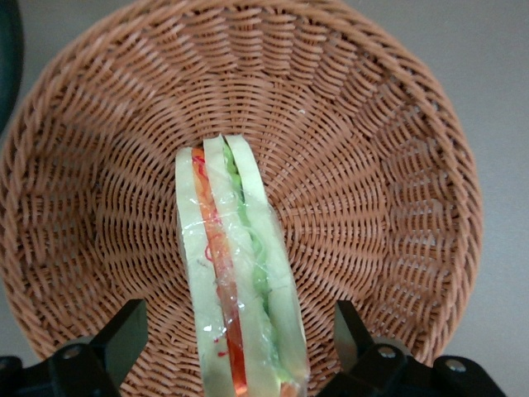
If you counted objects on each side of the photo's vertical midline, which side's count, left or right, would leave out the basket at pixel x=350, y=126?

left

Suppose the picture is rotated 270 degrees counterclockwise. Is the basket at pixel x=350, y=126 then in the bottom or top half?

bottom

